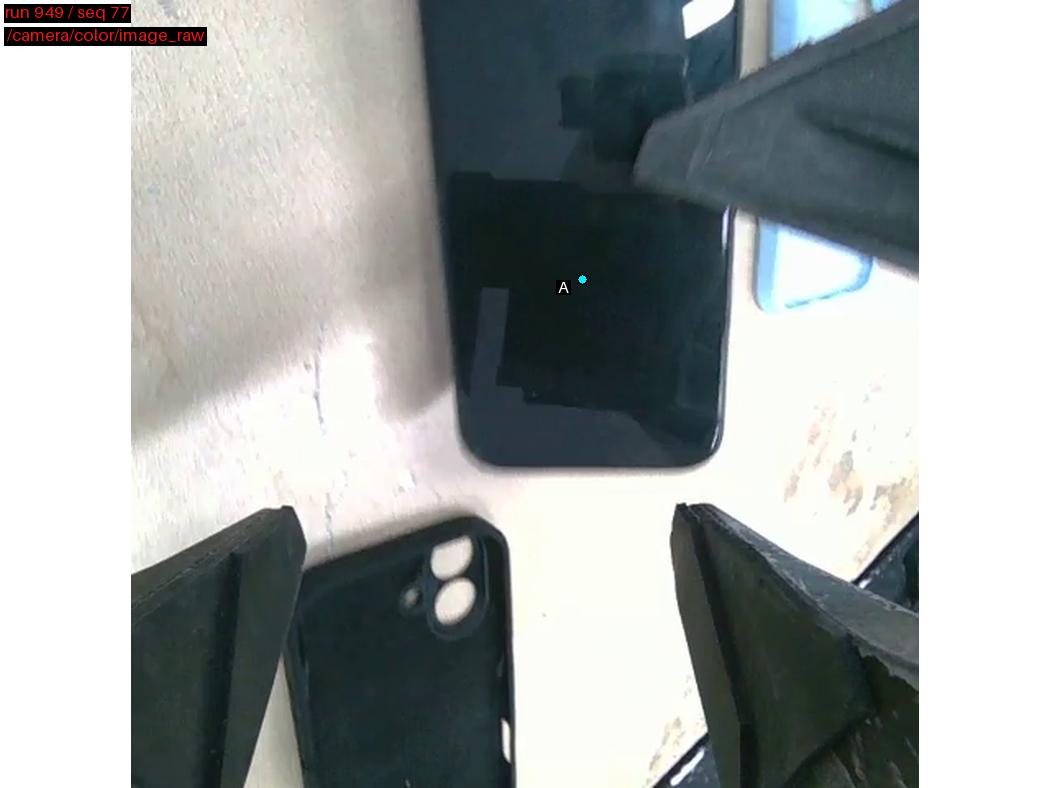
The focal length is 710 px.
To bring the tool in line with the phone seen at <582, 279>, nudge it right.
